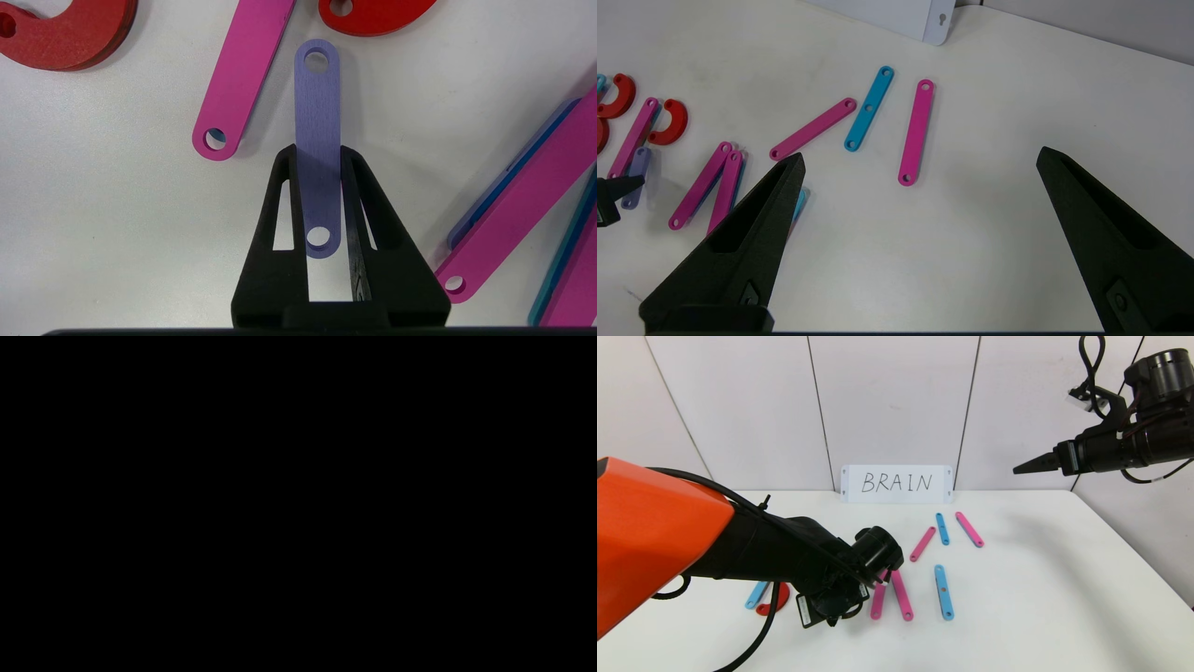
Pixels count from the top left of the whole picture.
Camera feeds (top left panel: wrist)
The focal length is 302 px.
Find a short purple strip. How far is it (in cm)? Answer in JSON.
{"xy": [317, 102], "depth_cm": 11.6}
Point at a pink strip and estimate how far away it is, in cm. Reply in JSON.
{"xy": [247, 70], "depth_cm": 12.2}
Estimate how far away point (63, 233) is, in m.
0.15
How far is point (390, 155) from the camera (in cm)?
13.8
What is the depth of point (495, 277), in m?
0.15
